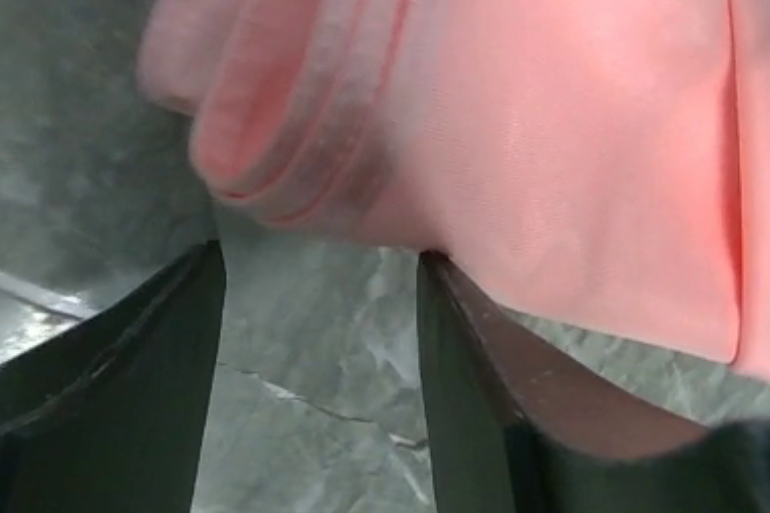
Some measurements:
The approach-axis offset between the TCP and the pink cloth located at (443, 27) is 0.8 inches.
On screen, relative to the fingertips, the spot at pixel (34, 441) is lower.
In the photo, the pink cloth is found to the right of the gripper.
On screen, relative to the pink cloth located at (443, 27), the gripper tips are lower.
